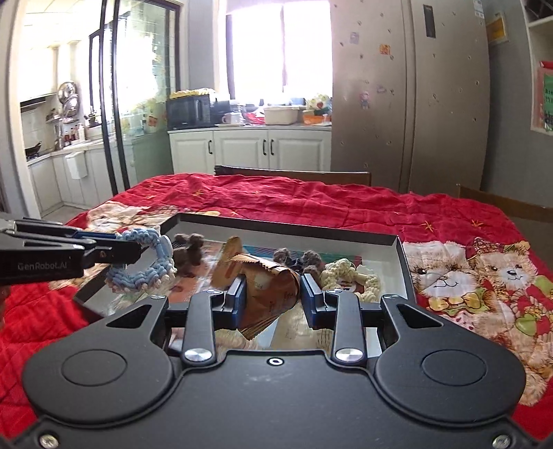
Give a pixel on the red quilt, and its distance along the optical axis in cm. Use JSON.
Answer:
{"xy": [311, 200], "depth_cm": 49.4}

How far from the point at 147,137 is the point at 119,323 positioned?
2.278 metres

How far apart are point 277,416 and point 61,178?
3.829m

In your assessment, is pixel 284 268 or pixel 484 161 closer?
pixel 284 268

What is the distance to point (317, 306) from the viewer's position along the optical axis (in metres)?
0.100

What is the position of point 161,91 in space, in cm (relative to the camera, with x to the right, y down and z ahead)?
(-102.0, -113.6, 197.3)

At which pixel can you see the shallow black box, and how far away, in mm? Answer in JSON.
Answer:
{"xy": [401, 256], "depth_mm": 267}

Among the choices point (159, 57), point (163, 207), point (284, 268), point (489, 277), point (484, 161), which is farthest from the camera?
point (159, 57)

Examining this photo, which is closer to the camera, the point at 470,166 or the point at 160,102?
the point at 470,166

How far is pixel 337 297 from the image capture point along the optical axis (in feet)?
0.312

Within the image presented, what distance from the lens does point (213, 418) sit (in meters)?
0.036

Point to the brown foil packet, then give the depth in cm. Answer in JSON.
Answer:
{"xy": [268, 290], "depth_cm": 12.5}

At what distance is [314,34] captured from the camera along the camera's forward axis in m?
1.728

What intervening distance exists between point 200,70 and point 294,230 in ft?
7.633

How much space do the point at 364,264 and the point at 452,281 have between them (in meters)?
0.122

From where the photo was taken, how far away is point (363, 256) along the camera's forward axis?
311mm

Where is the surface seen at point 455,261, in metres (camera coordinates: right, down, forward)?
(0.253, 0.061, 0.291)

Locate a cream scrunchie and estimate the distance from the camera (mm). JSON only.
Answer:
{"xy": [349, 276], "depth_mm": 260}

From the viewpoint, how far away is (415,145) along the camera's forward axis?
1.166 meters

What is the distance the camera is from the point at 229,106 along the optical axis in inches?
79.50

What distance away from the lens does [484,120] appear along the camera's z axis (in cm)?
97.1
